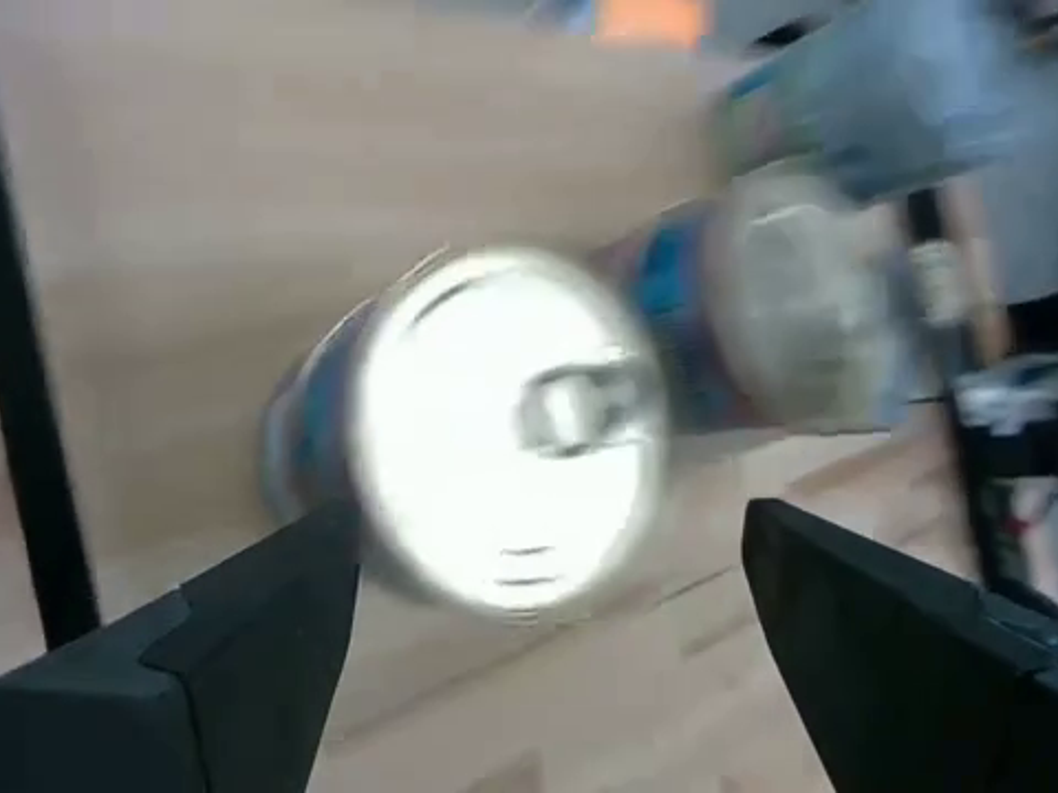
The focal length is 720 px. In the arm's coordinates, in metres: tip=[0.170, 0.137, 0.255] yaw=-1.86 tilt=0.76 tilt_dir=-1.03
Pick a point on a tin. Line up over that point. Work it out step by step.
Tin: pixel (468, 415)
Going straight down, the gripper lands at: (433, 529)
Offset right in the image ≈ 0.006 m
Offset up in the image ≈ 0.024 m
Image right, in the arm's axes = (cos(yaw), sin(yaw)) = (cos(-1.86), sin(-1.86)) = (-0.285, -0.958)
Image up, in the arm's axes = (-sin(yaw), cos(yaw)) = (0.958, -0.285)
Move = offset right × image right + offset up × image up = 0.006 × (-0.285, -0.958) + 0.024 × (0.958, -0.285) = (0.021, -0.013) m
Goal = tip + move = (0.170, 0.137) + (0.021, -0.013) = (0.191, 0.124) m
Distance to move = √(0.021² + (-0.013)²) = 0.025 m
Lined up already (within 0.02 m)? 0.025 ≥ 0.02, so no
